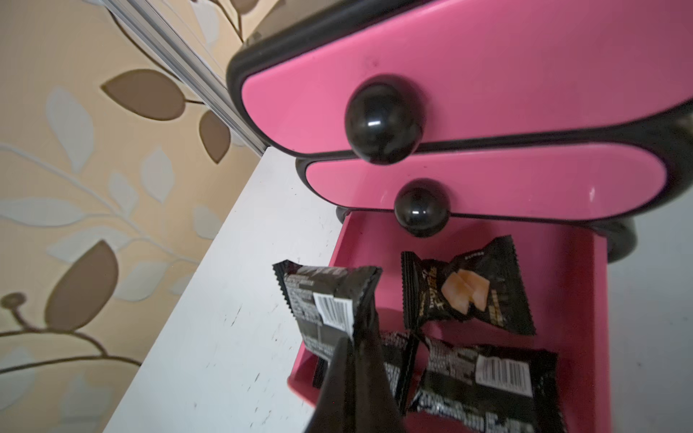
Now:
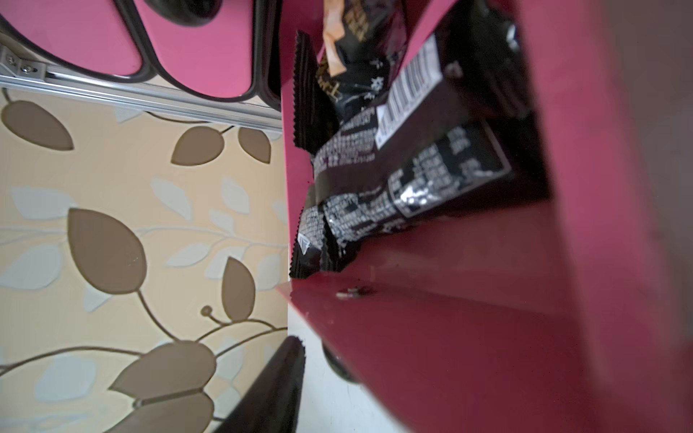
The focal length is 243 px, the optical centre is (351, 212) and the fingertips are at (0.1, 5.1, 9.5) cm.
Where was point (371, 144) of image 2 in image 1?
[470, 372]
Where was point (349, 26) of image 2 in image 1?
[489, 309]
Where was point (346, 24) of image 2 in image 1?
[488, 306]
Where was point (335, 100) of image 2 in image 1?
[434, 307]
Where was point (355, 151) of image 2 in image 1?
[462, 372]
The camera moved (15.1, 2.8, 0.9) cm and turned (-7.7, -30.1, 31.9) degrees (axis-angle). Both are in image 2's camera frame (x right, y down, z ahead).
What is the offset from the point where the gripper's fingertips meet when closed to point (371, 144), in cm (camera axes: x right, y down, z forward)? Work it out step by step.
Same point in image 1: (470, 372)
Lens distortion: small
Without the rotation = (470, 372) rotated by (7.7, 30.1, -31.9) degrees = (815, 239)
Parallax in x = 815 − 371 = 444 px
Pixels from centre = 815 − 351 = 464 px
Depth = (focal length × move right − pixels from centre × move ahead) / parallax = (243 × 15.1 − 464 × 0.9) / 444 = (3669.3 − 417.6) / 444 = 3251.7 / 444 = 7.3 cm
Right of the camera = (x − centre x) × depth / focal length = (371 − 351) × 7.3 / 243 = 0.6 cm
Down from the camera = (y − centre y) × depth / focal length = (144 − 212) × 7.3 / 243 = -2.0 cm
From the fingertips = (right, down, depth) − fingertips = (0.6, -2.0, 7.3) − (0.1, 5.1, 9.5) = (0.5, -7.1, -2.2) cm
Would the fingertips close on that exact spot? no
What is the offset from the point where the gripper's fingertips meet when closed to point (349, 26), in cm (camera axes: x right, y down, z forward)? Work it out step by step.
Same point in image 1: (489, 309)
Lens distortion: small
Without the rotation = (489, 309) rotated by (7.7, 30.1, -31.9) degrees = (809, 130)
Parallax in x = 809 − 349 = 460 px
Pixels from centre = 809 − 351 = 458 px
Depth = (focal length × move right − pixels from centre × move ahead) / parallax = (243 × 15.1 − 458 × 0.9) / 460 = (3669.3 − 412.2) / 460 = 3257.1 / 460 = 7.1 cm
Right of the camera ≈ -0.1 cm
Down from the camera ≈ -5.1 cm
From the fingertips = (right, down, depth) − fingertips = (-0.1, -5.1, 7.1) − (0.1, 5.1, 9.5) = (-0.2, -10.2, -2.4) cm
Would the fingertips close on that exact spot? no
